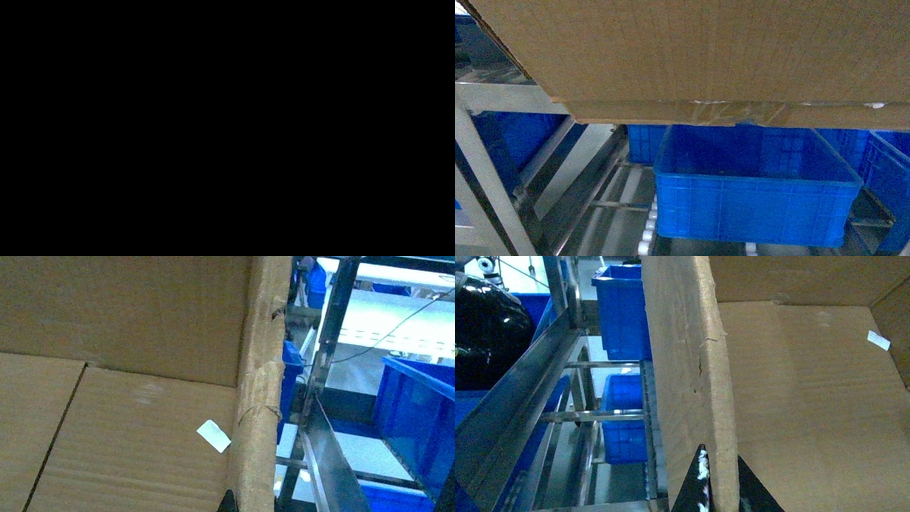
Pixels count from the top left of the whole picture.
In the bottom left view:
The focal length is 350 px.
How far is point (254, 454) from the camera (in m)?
0.09
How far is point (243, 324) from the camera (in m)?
0.23
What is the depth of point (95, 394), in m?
0.32
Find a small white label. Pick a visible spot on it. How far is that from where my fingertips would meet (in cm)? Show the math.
Where the fingertips would meet: pixel (247, 498), depth: about 10.1 cm
Small white label: pixel (214, 436), depth: about 29.5 cm
Ahead = object depth - fingertip depth = 29.5 - 10.1 = 19.4 cm
Right of the fingertips: about -1.0 cm
Down from the fingertips: about -0.8 cm
Total distance = sqrt(ahead^2 + right^2 + down^2) = sqrt(19.4^2 + (-1.0)^2 + (-0.8)^2) = 19.4 cm
